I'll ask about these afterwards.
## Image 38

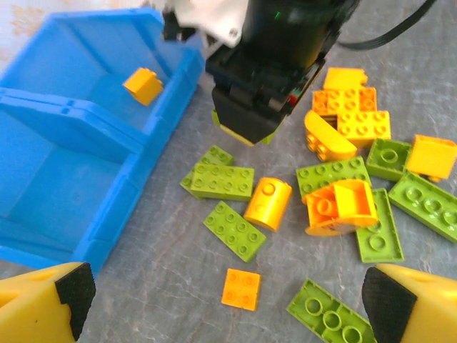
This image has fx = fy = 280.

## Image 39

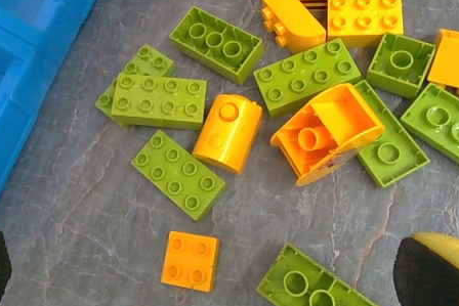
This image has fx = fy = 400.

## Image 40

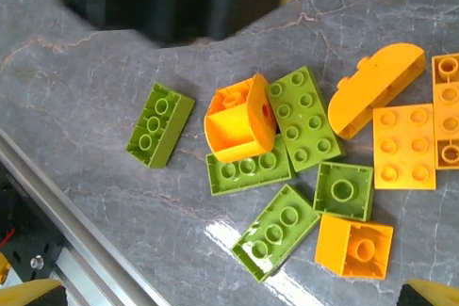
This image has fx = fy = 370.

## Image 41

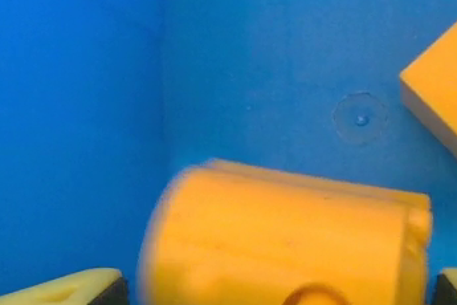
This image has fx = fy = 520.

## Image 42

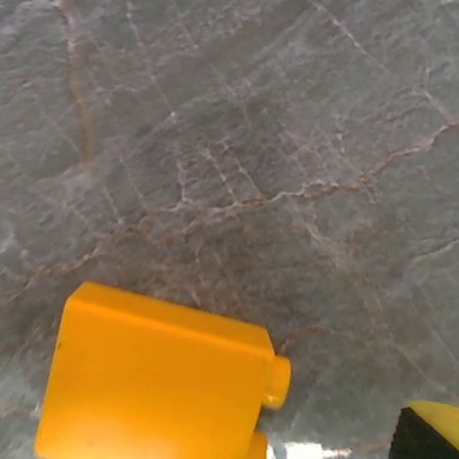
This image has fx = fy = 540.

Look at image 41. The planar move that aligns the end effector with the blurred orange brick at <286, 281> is 1 mm to the right and 9 mm up.
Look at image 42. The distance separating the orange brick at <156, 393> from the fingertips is 6 mm.
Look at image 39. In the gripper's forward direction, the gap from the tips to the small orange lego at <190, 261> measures 112 mm.
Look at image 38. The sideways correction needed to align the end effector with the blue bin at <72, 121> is 168 mm to the left.
